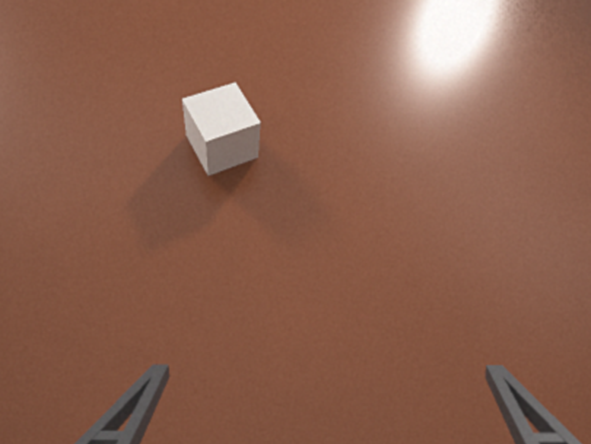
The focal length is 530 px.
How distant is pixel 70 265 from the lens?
36.0 centimetres

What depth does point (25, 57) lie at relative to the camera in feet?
1.455

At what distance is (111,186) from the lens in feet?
1.286

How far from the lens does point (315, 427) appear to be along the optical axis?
1.065 ft

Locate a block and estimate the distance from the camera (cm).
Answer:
(222,127), 37.5 cm

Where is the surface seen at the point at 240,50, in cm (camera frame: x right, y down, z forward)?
(-5.0, -15.5, 47.3)

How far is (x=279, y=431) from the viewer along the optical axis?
32.1cm

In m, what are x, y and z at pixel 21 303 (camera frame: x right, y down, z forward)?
(-0.173, 0.051, 0.344)

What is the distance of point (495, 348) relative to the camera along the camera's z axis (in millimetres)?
360

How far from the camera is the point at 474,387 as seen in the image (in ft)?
1.133

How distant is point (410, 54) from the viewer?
1.621 ft
